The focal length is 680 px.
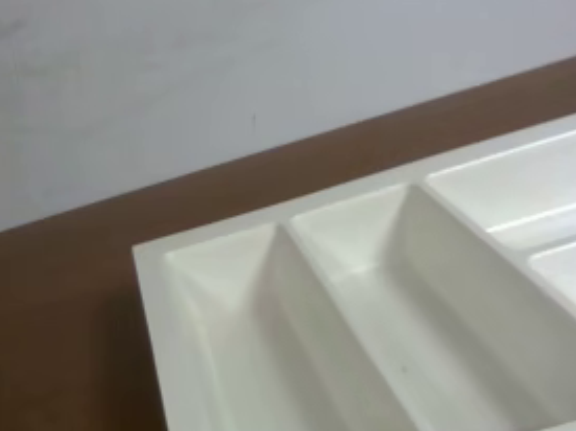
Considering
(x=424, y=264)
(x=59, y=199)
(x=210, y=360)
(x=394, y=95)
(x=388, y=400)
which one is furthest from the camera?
(x=394, y=95)

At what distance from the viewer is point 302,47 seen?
62.3cm

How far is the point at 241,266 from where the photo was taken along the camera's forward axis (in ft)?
1.383

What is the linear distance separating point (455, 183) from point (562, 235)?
7.1 cm

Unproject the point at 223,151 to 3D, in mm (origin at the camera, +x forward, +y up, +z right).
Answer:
(640, 59, -63)

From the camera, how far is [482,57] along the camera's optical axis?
2.219 feet

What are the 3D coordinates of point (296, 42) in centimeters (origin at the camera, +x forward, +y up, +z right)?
(62.0, 15.0, 0.4)

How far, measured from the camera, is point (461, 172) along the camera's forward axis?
437 millimetres

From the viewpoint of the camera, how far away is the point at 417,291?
0.424 metres

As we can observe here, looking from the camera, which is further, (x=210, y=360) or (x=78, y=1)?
(x=78, y=1)

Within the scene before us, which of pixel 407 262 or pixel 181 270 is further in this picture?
pixel 407 262

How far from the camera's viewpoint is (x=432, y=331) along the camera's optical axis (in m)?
0.390

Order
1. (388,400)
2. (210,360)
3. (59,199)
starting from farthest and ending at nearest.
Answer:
(59,199), (210,360), (388,400)

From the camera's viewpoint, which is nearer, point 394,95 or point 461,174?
point 461,174

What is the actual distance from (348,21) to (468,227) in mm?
303

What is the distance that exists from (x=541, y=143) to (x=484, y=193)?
0.137ft

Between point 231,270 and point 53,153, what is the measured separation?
0.859 ft

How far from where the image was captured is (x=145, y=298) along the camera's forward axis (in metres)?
0.362

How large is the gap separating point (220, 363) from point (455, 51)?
15.81 inches

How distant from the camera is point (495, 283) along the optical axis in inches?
14.24

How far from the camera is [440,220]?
1.347ft

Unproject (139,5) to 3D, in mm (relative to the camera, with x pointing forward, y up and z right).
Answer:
(568, 176, -125)

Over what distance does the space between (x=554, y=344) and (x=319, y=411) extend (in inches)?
4.43
